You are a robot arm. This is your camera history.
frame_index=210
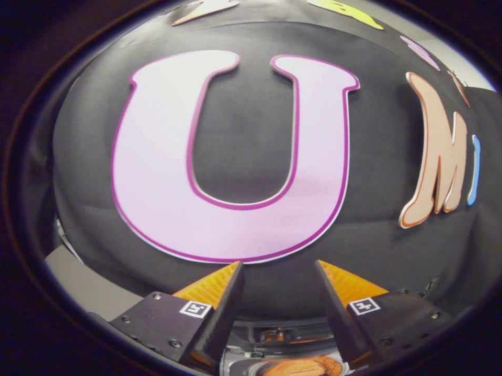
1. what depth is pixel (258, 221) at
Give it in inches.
Around 6.5 inches
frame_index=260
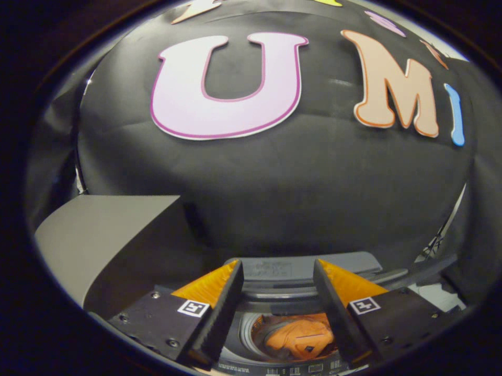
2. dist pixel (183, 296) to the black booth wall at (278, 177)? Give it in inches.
Around 9.6 inches
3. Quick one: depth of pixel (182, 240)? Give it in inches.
Around 10.2 inches
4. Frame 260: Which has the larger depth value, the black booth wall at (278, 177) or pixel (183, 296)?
The black booth wall at (278, 177)
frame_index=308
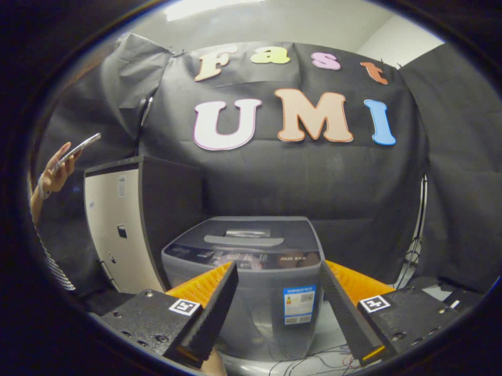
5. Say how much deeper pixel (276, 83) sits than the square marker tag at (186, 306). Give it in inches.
Around 23.2 inches
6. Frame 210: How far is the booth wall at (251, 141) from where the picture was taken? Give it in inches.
Around 6.3 inches
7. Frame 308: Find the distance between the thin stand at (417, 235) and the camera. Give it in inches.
Around 26.0 inches
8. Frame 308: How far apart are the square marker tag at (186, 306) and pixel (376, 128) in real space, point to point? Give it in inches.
Around 36.0 inches
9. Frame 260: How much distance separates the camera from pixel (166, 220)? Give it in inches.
Around 8.7 inches
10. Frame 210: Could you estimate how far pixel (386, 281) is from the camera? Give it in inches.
Around 7.7 inches
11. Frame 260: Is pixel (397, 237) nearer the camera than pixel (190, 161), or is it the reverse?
Pixel (190, 161)
